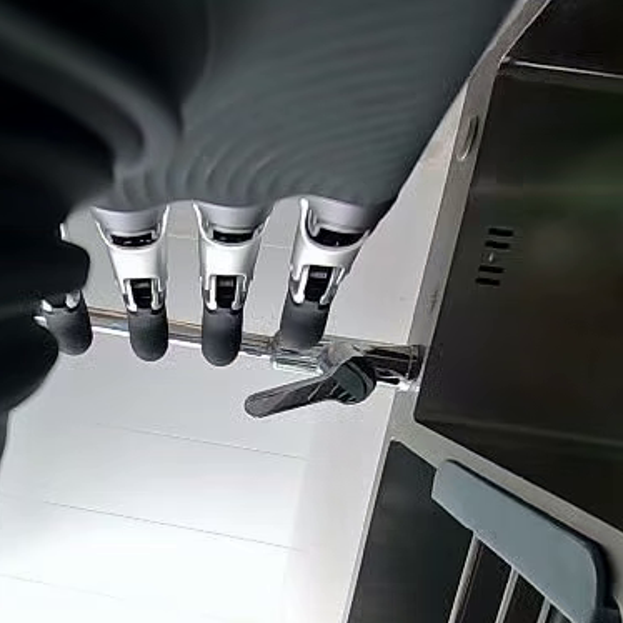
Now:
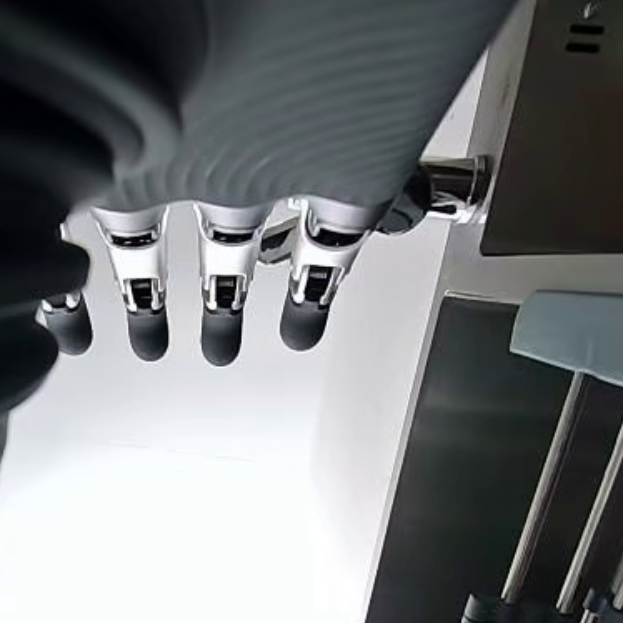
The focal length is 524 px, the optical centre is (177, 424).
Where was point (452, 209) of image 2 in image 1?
[395, 380]
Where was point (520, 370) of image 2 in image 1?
hidden
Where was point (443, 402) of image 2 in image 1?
[392, 521]
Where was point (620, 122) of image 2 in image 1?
[514, 335]
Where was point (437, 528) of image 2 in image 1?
out of view
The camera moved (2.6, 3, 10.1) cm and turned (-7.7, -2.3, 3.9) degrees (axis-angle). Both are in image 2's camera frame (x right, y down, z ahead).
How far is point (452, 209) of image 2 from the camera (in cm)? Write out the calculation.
Same point in image 1: (395, 380)
Lens distortion: small
Corrected for the turn = (395, 380) rotated by (7.7, 2.3, -3.9) degrees = (419, 290)
Parallax in y = 290 - 209 = 81 px
Pixels from centre = 290 - 424 = -134 px
Depth = (focal length * move down - pixels from centre * move ahead) / parallax = (524 * 3 - (-134) * 10.1) / 81 = (1572 - (-1353.4)) / 81 = 2925.4 / 81 = 36.1 cm
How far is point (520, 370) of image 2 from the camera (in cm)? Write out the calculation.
Same point in image 1: hidden, so can't triangulate
Depth by eye ≈ 40.9 cm
